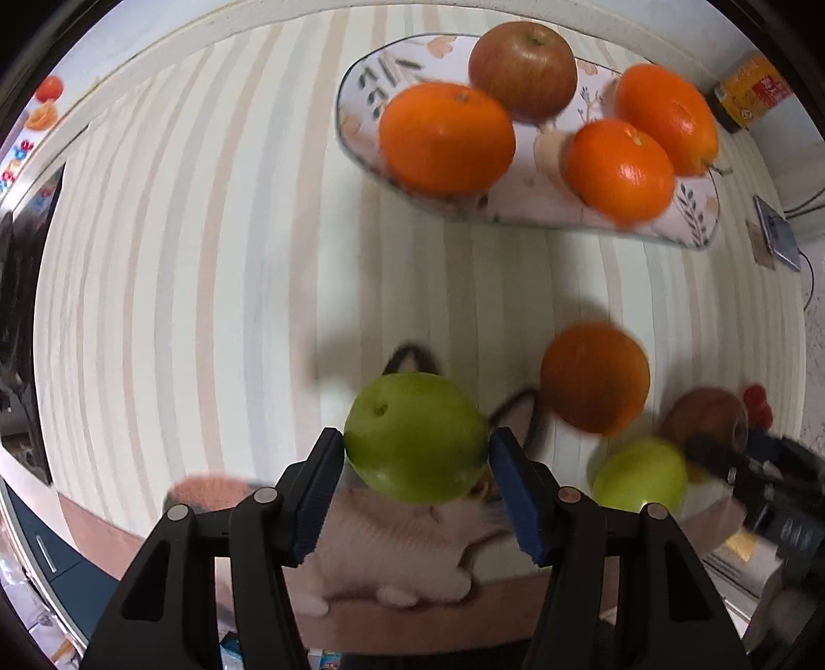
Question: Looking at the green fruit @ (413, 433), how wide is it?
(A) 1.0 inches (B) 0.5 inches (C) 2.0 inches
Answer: C

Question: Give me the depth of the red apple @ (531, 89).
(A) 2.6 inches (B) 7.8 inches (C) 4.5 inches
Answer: C

